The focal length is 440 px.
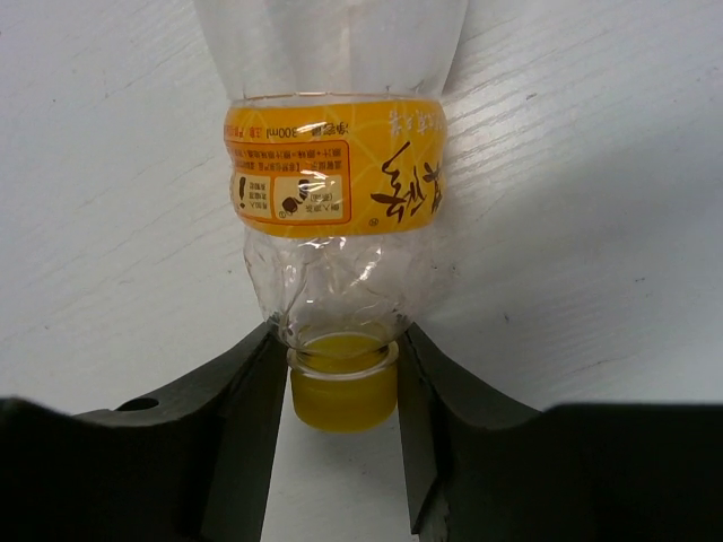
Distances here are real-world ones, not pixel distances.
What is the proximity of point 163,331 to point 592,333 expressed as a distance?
0.500ft

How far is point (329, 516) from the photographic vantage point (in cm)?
16.8

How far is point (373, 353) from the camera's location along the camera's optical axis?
12.2cm

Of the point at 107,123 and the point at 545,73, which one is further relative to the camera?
the point at 107,123

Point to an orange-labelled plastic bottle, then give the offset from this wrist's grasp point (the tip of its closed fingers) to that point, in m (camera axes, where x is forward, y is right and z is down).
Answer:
(334,169), offset (-0.049, 0.000, -0.041)

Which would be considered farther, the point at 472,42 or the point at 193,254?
the point at 193,254

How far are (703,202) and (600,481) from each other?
131mm

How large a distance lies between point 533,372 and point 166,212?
5.51 inches

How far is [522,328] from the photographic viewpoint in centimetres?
14.2

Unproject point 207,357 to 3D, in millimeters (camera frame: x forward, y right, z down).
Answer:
(168, -59, 30)

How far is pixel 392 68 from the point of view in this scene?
11.4 cm

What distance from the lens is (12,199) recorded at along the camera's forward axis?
6.86 inches

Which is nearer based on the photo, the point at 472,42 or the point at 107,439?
the point at 107,439

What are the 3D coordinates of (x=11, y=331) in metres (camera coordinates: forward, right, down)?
(0.185, -0.148, 0.023)

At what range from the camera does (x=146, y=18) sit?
151 millimetres

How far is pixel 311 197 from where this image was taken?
0.102m

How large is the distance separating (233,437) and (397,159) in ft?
0.224

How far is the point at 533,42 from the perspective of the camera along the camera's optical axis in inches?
5.06

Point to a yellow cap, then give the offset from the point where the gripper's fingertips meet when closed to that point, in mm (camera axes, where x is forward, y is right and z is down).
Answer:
[343, 395], offset (-29, 1, 16)
